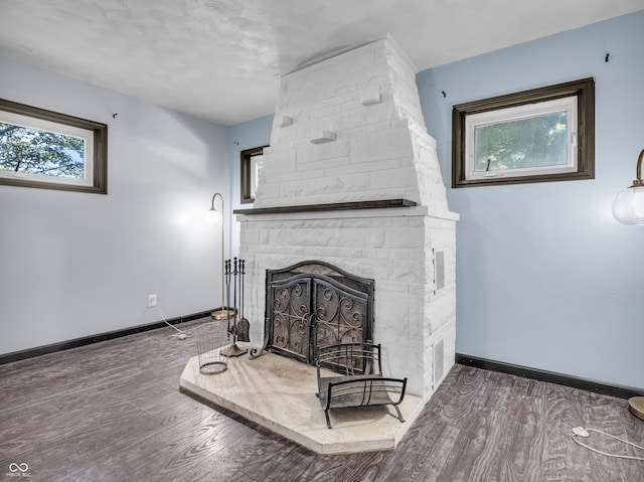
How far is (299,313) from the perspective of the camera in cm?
274

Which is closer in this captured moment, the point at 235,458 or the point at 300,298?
the point at 235,458

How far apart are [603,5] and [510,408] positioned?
2565 millimetres

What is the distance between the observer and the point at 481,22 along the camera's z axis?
2.29 m

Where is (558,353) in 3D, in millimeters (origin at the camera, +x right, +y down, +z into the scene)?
(1674, 796, 2416)

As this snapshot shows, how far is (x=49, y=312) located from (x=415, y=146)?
334 cm

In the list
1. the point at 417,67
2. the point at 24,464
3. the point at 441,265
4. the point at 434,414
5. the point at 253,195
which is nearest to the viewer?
the point at 24,464

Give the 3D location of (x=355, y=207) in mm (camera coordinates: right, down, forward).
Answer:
(229, -226, 2324)

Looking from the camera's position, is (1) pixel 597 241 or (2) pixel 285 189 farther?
(2) pixel 285 189

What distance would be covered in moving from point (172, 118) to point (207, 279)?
6.41 ft

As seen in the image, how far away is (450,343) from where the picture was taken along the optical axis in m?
2.68

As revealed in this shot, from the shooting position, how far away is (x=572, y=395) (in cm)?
226

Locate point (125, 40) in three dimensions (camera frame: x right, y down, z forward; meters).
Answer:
(-1.46, -1.49, 2.54)

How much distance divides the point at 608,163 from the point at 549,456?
1847 mm

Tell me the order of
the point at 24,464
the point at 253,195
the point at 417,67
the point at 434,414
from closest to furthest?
the point at 24,464 < the point at 434,414 < the point at 417,67 < the point at 253,195

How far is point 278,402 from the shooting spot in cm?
208

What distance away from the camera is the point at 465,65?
276 cm

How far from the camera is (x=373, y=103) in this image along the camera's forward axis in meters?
2.45

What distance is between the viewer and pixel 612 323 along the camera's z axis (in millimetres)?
2256

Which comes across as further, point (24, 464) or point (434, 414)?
point (434, 414)

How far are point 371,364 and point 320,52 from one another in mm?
2355

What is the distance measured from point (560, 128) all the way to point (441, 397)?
2.09 metres

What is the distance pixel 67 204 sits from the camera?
3.10 m
